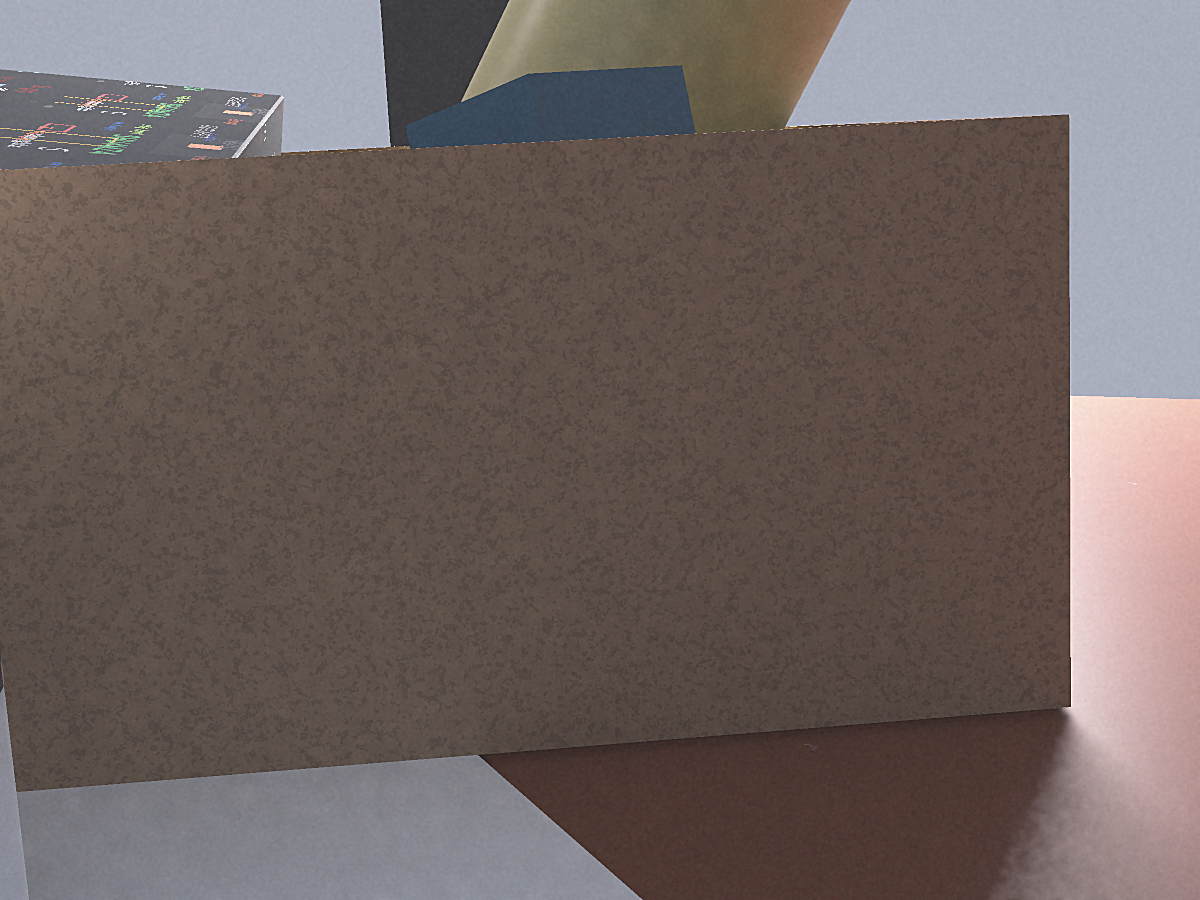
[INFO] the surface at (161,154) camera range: 411 mm
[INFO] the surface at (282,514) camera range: 336 mm
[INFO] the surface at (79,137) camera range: 425 mm
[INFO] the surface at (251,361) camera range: 331 mm
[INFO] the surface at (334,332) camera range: 331 mm
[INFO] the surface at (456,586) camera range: 342 mm
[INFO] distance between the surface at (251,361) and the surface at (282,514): 30 mm
